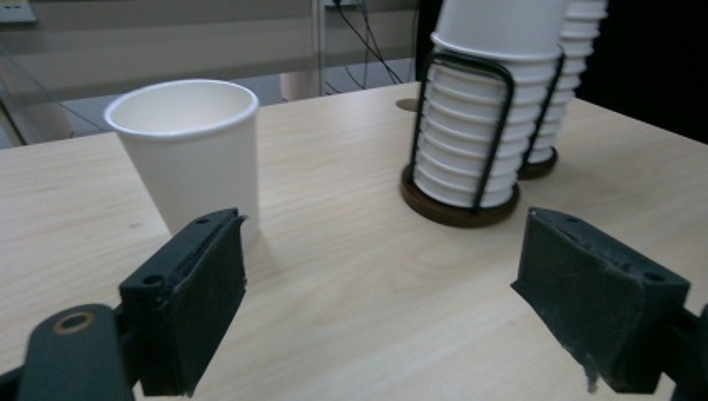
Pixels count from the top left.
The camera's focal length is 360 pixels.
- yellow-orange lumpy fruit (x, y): No yellow-orange lumpy fruit visible.
